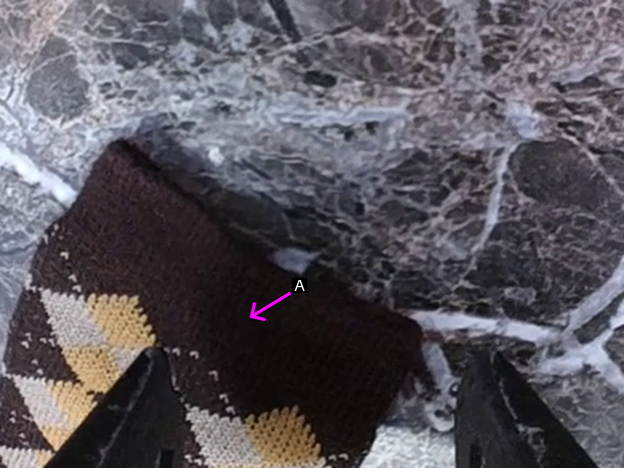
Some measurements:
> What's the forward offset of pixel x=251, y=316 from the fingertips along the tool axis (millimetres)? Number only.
16
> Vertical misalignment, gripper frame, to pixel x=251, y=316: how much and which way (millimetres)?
up 24
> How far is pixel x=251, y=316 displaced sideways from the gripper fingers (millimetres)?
left 13
